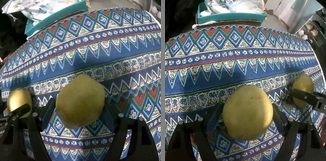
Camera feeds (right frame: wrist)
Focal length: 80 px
How far does the camera sit from the teal box at x=231, y=18 (cm)? Return JSON.

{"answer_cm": 25.1}

Can you measure the point at x=237, y=48 to the patterned cloth at x=233, y=69 (cm)? Return JSON.

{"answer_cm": 5.1}

For the large yellow-green fruit at x=247, y=117 and the patterned cloth at x=233, y=69, which is farther from the camera? Return JSON.

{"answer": "patterned cloth"}

